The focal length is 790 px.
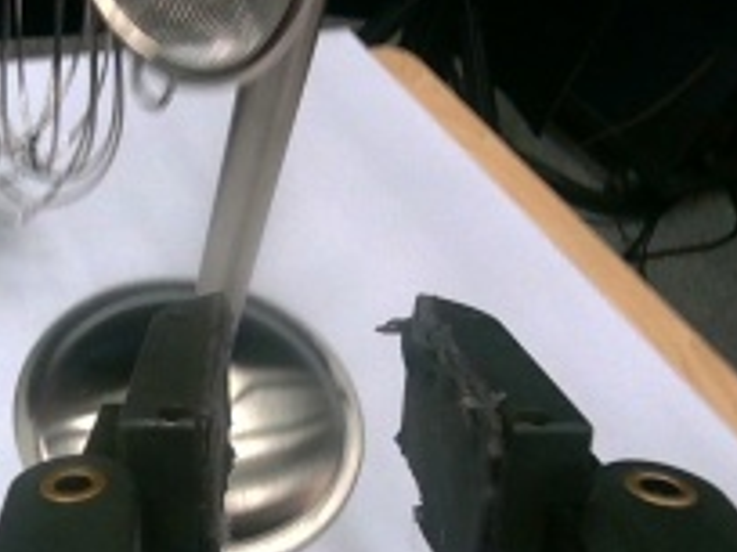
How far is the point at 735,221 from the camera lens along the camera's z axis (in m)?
1.81

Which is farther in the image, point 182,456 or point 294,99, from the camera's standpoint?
point 294,99

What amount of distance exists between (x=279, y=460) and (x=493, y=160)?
29.7 centimetres

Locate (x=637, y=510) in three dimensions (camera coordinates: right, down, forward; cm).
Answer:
(2.3, 2.0, 7.1)

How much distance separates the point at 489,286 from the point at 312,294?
102mm

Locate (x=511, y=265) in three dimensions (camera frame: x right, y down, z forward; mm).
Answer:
(77, -5, 456)

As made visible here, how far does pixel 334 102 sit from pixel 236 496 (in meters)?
0.30

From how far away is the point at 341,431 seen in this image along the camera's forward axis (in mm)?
336

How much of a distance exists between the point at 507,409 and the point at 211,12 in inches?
5.65

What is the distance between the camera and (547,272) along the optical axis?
1.508ft

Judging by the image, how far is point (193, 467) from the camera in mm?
73

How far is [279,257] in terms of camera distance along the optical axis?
407 mm

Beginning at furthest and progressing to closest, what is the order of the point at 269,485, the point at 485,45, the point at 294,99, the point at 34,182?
1. the point at 485,45
2. the point at 34,182
3. the point at 269,485
4. the point at 294,99

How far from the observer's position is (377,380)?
36.8 cm

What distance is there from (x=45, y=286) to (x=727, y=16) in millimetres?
1359

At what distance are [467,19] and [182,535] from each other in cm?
153.2

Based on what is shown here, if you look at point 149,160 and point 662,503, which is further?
point 149,160

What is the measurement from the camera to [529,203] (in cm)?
52.0

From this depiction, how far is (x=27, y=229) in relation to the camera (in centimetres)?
36.6

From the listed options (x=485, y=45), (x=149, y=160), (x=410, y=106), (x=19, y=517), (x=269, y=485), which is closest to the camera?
(x=19, y=517)

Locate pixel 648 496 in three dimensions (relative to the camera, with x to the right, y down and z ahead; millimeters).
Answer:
(25, 20, 74)

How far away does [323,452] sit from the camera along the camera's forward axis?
0.33 metres

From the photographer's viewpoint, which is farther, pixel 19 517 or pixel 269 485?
pixel 269 485
